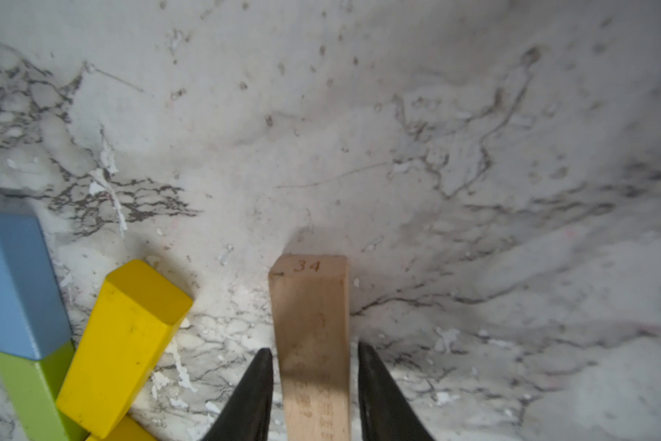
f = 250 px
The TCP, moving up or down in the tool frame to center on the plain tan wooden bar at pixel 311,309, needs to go 3.2 cm up.
